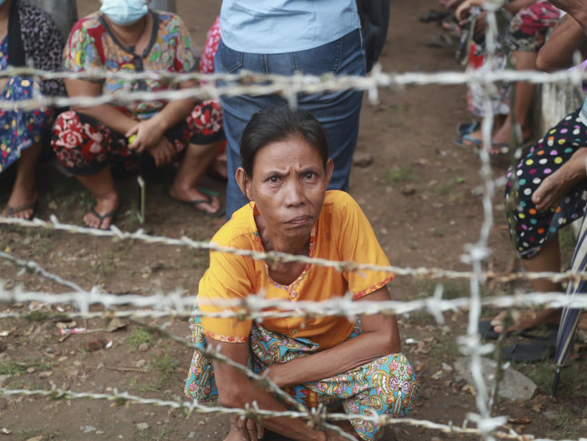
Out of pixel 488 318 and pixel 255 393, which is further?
pixel 488 318

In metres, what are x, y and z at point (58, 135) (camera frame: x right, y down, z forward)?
(-1.38, -0.50, 3.83)

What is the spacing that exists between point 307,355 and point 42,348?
138 cm

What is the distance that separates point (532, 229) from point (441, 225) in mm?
1297

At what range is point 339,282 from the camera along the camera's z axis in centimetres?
224

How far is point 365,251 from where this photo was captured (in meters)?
2.17

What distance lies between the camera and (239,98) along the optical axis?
99.7 inches

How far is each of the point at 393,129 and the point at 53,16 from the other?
104 inches

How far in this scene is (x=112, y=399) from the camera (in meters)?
1.36

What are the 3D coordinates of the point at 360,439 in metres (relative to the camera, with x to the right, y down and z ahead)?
(0.23, 0.76, 2.26)

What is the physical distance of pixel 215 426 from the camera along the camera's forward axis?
8.21 ft

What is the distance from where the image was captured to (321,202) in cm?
203

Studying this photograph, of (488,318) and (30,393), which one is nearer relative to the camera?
(30,393)

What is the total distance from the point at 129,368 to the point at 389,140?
292 centimetres

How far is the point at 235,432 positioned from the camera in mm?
2303

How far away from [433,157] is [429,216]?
807 mm

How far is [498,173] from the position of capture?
457 cm

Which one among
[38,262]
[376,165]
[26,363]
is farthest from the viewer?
[376,165]

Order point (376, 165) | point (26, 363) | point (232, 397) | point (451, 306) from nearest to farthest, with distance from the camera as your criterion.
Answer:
1. point (451, 306)
2. point (232, 397)
3. point (26, 363)
4. point (376, 165)

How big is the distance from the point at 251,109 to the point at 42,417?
1440 mm

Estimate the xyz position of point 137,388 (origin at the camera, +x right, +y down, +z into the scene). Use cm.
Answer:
(-65, 70, 272)

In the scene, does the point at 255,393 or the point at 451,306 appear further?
the point at 255,393

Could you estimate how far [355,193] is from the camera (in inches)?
174
